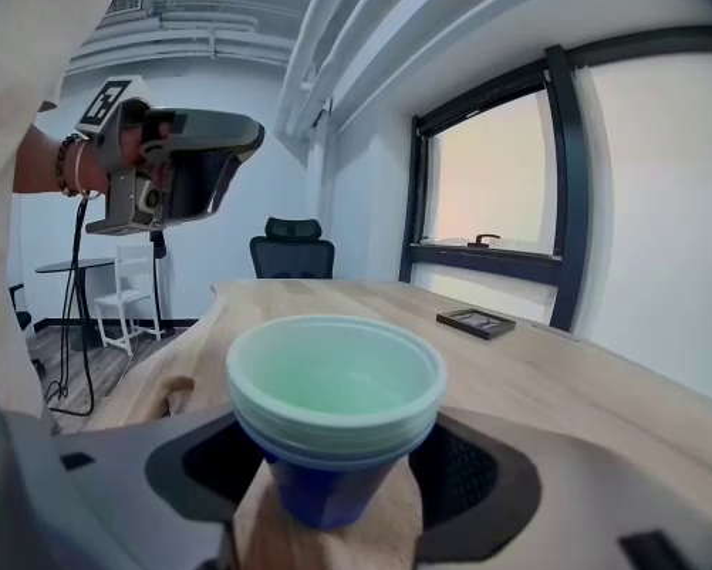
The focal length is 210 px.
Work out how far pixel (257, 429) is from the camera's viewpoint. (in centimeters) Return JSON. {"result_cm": 5.6}
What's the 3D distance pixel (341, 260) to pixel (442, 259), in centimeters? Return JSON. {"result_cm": 74.7}
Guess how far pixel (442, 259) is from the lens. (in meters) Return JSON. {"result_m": 1.135}
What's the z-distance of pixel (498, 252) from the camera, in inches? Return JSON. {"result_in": 33.6}
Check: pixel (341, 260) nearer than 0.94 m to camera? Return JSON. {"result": false}
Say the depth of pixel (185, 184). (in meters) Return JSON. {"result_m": 0.165}
